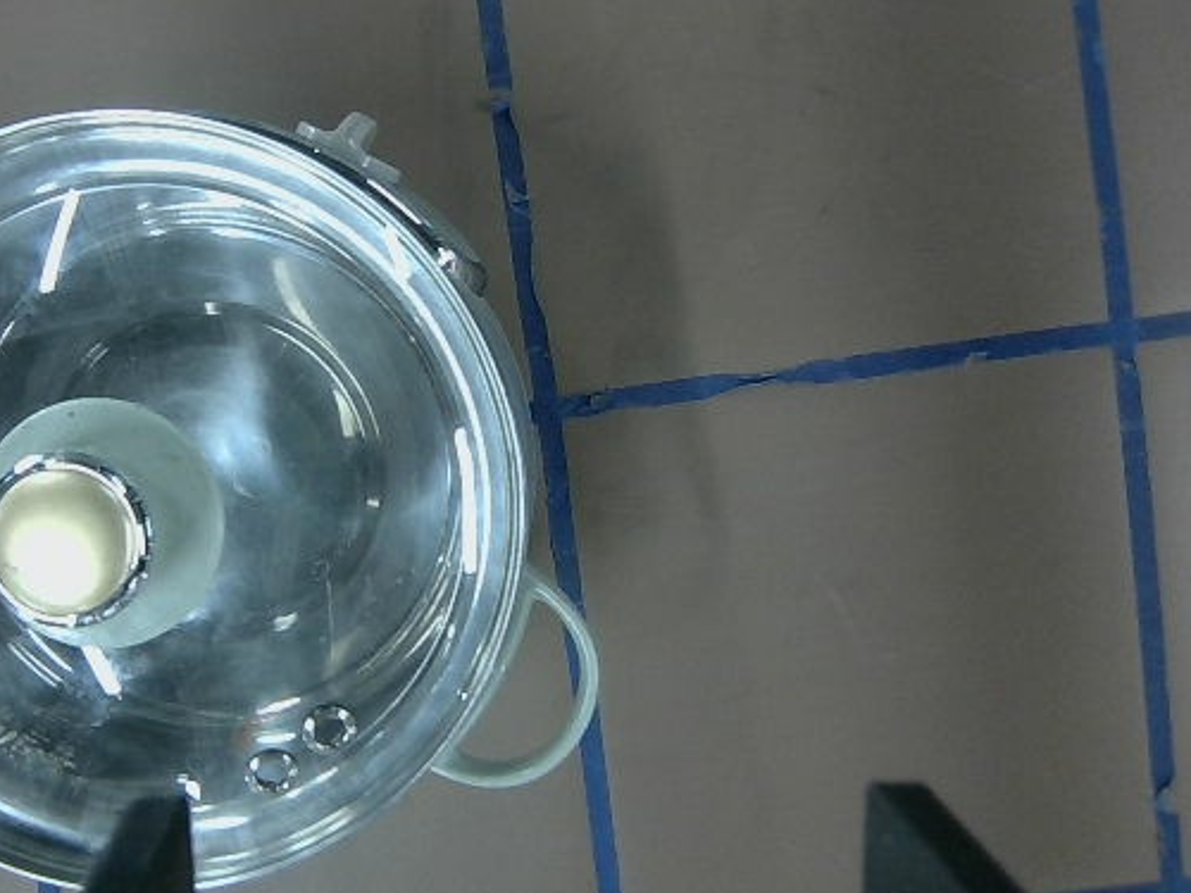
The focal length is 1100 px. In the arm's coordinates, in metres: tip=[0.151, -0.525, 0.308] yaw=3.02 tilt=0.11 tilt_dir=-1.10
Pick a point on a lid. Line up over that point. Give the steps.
Lid: pixel (139, 496)
Spot straight below the gripper: (516, 608)
Error right in the image ~ -0.096 m
Error up in the image ~ 0.038 m
Image right, in the arm's axes = (cos(yaw), sin(yaw)) = (cos(3.02), sin(3.02)) = (-0.993, 0.121)
Image up, in the arm's axes = (-sin(yaw), cos(yaw)) = (-0.121, -0.993)
Move = error right * image right + error up * image up = -0.096 * (-0.993, 0.121) + 0.038 * (-0.121, -0.993) = (0.091, -0.049) m
New position = tip + move = (0.151, -0.525) + (0.091, -0.049) = (0.242, -0.574) m
Distance to move = sqrt(0.091**2 + (-0.049)**2) = 0.103 m
Already lined up (within 0.02 m)? 0.103 >= 0.02, so no
